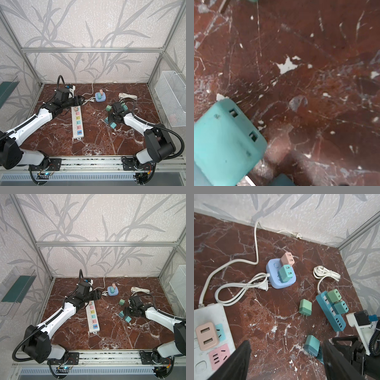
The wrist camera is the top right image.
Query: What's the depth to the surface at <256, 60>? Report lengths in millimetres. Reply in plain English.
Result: By my estimate, the surface at <256, 60> is 142 millimetres from the camera.
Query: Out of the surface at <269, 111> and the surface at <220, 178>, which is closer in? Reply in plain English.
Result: Checking the surface at <269, 111> against the surface at <220, 178>, the one with less depth is the surface at <220, 178>.
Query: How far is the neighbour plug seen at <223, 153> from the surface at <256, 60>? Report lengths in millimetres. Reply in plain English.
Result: The vector from the neighbour plug seen at <223, 153> to the surface at <256, 60> has a length of 58 millimetres.
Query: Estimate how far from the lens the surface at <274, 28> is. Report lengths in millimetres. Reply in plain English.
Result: The surface at <274, 28> is at a depth of 139 millimetres.
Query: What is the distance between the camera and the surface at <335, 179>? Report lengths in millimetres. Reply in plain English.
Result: From the viewpoint of this photo, the surface at <335, 179> is 146 millimetres away.
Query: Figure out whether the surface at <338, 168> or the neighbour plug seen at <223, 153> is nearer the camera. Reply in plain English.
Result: Comparing how far the neighbour plug seen at <223, 153> and the surface at <338, 168> are from the camera, the nearer is the neighbour plug seen at <223, 153>.
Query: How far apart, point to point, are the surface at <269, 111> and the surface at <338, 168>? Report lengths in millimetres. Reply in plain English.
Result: As the crow flies, the surface at <269, 111> to the surface at <338, 168> is 54 millimetres.
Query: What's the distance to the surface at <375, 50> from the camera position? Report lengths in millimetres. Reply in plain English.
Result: The depth at the surface at <375, 50> is 135 millimetres.
